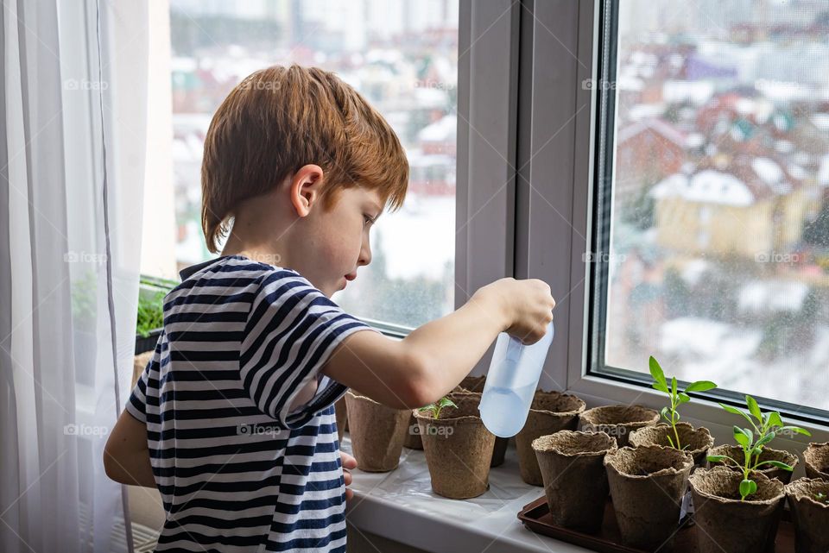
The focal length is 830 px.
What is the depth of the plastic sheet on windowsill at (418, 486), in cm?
112.9
